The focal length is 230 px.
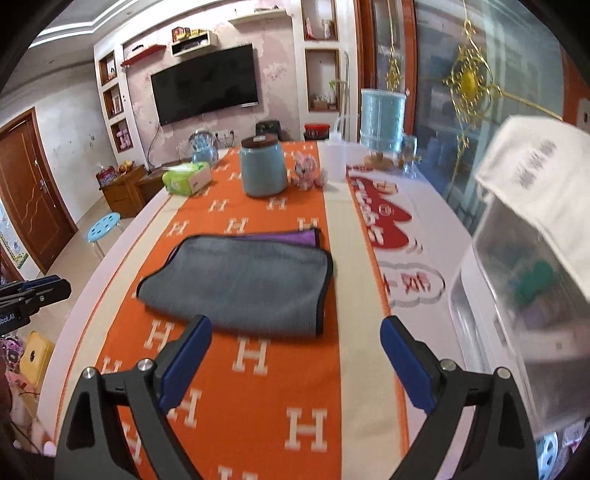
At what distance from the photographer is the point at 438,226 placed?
0.426 metres

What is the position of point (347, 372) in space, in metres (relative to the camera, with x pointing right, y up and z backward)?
(0.059, -0.138, -0.234)

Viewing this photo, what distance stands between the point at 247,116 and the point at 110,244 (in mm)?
1885

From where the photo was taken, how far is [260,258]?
1.199ft

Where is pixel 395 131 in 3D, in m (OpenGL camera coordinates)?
(0.287, 0.353, -0.537)

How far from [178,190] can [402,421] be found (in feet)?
2.418

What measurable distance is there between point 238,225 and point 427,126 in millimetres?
688

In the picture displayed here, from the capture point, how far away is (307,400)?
213mm

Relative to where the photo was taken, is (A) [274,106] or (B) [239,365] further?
(A) [274,106]

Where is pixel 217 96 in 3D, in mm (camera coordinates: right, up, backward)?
(-745, 1484, -1654)

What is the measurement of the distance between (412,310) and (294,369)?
0.600 feet

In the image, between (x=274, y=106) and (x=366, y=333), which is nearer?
(x=366, y=333)

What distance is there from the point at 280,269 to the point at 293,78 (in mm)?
2030

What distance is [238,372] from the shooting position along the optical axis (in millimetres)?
240

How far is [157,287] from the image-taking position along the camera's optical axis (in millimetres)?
307

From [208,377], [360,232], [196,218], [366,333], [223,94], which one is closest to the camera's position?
[208,377]

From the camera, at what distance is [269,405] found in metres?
0.211

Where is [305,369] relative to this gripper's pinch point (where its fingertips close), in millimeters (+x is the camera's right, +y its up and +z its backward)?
(10, -98, -112)

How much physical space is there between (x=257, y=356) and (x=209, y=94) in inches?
89.44

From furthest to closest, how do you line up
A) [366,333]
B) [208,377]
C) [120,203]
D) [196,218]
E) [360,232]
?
[120,203] → [196,218] → [360,232] → [366,333] → [208,377]

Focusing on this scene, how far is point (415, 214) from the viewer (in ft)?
1.513

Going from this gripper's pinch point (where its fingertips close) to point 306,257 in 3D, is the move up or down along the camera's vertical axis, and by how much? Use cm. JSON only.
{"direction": "up", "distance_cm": 3.2}

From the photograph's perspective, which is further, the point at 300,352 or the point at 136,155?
the point at 136,155

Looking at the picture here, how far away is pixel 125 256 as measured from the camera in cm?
41.8

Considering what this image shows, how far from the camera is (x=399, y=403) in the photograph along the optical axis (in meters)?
0.197

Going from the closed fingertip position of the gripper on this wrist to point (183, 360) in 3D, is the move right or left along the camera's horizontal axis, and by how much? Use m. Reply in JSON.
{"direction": "left", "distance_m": 0.047}

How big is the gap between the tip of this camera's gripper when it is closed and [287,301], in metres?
0.167
